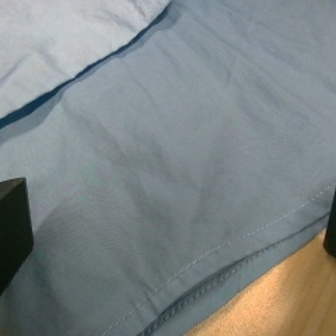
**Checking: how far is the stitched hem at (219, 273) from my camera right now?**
90 millimetres

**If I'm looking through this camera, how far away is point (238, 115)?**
119 millimetres

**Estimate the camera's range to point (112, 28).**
137 millimetres

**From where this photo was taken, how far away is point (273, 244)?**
95 millimetres

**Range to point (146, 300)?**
85 millimetres

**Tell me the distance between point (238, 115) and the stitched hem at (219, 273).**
60 millimetres

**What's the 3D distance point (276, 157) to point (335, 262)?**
38 millimetres

